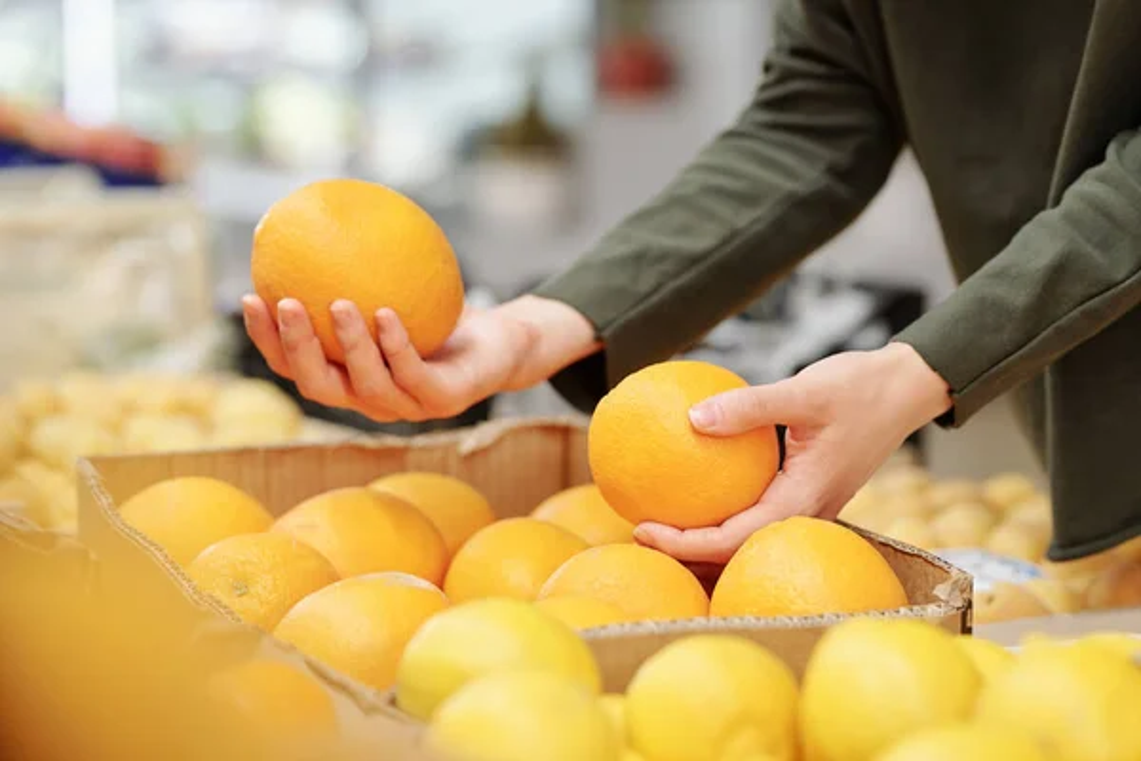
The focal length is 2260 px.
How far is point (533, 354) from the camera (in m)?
1.269
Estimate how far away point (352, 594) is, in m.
0.984
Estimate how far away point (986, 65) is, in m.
1.304
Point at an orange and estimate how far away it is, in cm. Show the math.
Pixel: (358, 261)
Edge pixels: (257, 227), (463, 295)
Size in the image = √((463 − 257)² + (295 − 227)²) = 217 px
Actual size ≈ 10.8 cm
Depth = focal length × actual size ÷ size in the image = 2260 × 10.8 ÷ 217 = 112.5 cm
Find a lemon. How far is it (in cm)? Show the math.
Pixel: (487, 651)
Edge pixels: (398, 664), (584, 642)
Size in the image = √((584 − 398)² + (664 − 642)²) = 187 px
Actual size ≈ 7.2 cm
Depth = focal length × actual size ÷ size in the image = 2260 × 7.2 ÷ 187 = 87.0 cm
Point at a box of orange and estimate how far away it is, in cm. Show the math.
Pixel: (476, 465)
Edge pixels: (80, 480), (970, 586)
Size in the image = √((970 − 80)² + (586 − 480)²) = 896 px
Actual size ≈ 50.3 cm
Depth = focal length × actual size ÷ size in the image = 2260 × 50.3 ÷ 896 = 126.9 cm
